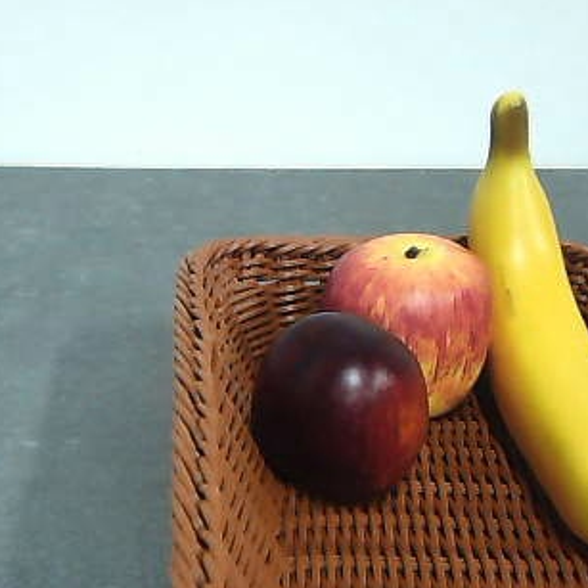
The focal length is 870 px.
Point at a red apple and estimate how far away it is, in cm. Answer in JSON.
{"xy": [412, 280], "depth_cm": 33.2}
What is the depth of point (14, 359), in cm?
43.0
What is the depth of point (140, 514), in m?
0.329
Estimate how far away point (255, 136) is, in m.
0.685
